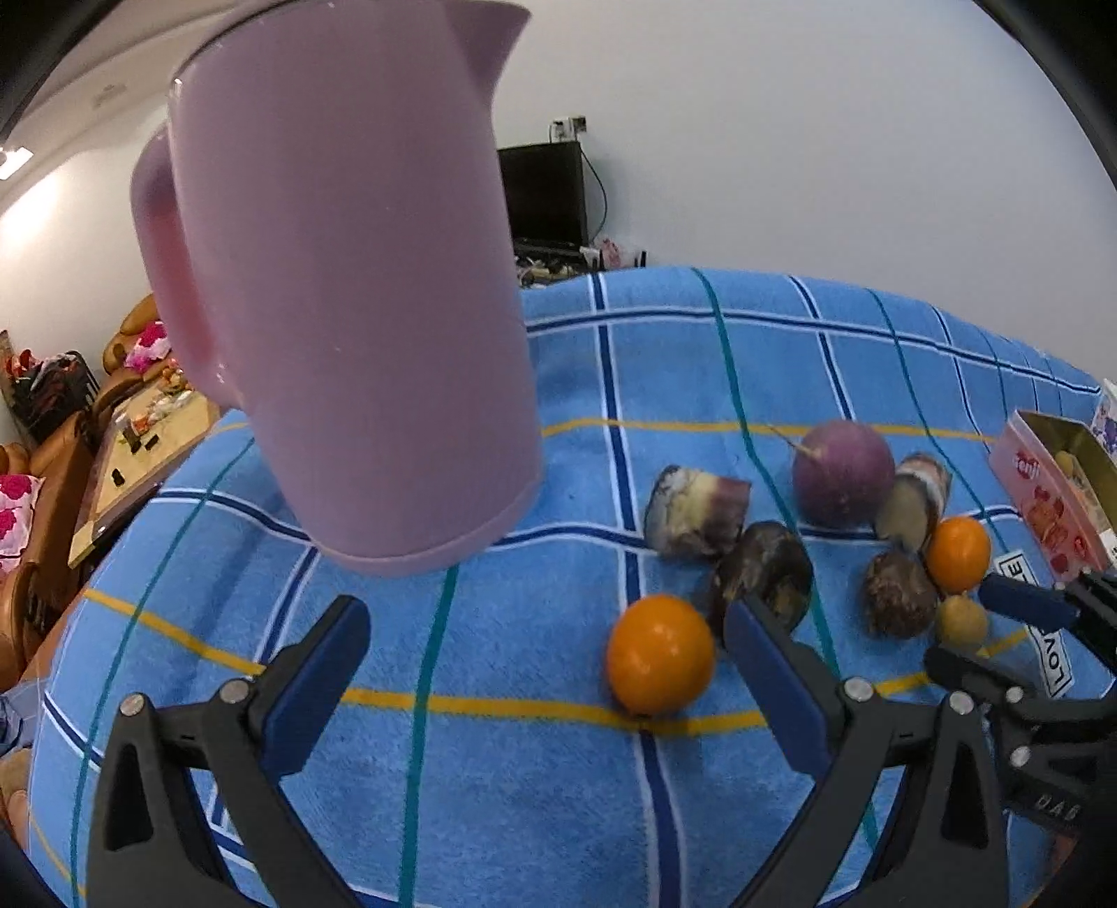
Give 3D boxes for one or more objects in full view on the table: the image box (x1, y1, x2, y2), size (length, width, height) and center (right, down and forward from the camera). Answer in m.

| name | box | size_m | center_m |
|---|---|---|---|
| orange fruit | [606, 594, 716, 715] | [0.034, 0.032, 0.022] | [0.032, 0.065, 0.119] |

